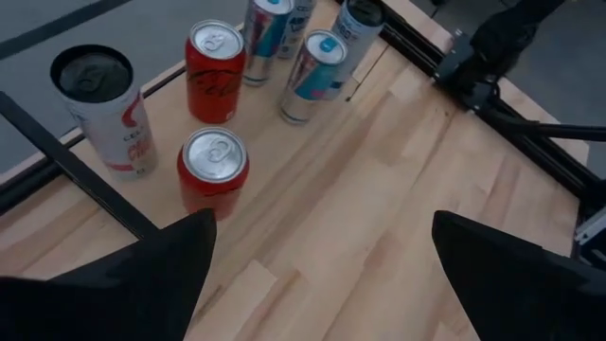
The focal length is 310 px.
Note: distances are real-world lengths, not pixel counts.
range the point at (315,284) to the point at (359,95) ... 355 mm
range the point at (266,92) to the point at (590,48) ... 3670 mm
range the point at (276,208) to the point at (452,302) ... 311 mm
the point at (425,62) distance from lens ... 661 mm
the point at (266,92) depth estimate ... 467 mm
more distant: the point at (315,284) or the point at (590,48) ... the point at (590,48)
farther from viewpoint the point at (359,95) vs the point at (276,208) ... the point at (359,95)
estimated depth of the point at (452,302) ... 475 mm
